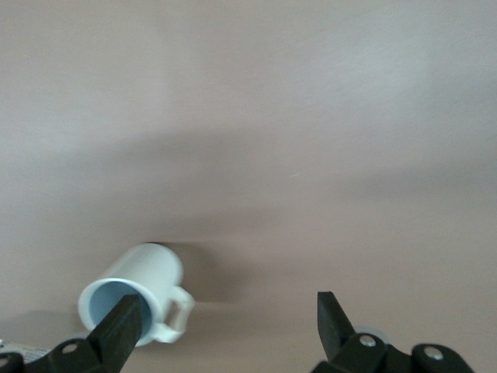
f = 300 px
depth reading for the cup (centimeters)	34.0
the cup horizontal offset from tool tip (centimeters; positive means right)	-10.2
